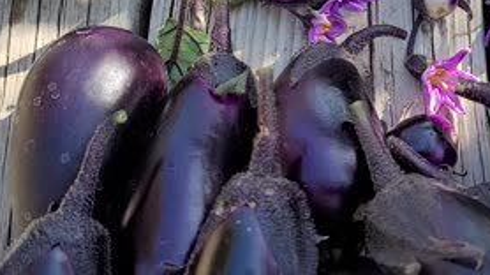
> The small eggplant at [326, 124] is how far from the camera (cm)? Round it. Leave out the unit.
74
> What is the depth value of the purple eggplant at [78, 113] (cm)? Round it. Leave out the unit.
74
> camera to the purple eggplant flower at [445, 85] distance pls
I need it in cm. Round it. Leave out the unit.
81
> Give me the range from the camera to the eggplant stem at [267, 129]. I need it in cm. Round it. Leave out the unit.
72
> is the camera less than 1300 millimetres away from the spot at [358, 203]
Yes
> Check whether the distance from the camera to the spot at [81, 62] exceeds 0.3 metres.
Yes
